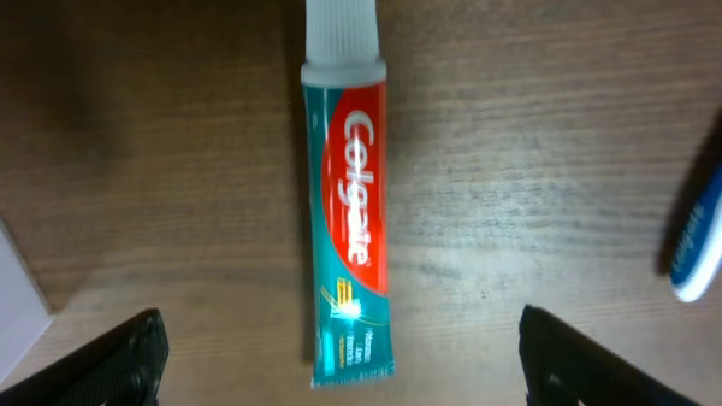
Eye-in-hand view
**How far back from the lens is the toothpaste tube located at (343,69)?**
about 0.096 m

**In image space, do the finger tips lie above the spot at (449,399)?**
yes

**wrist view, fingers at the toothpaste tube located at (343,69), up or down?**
up

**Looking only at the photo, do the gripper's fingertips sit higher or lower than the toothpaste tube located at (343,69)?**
lower

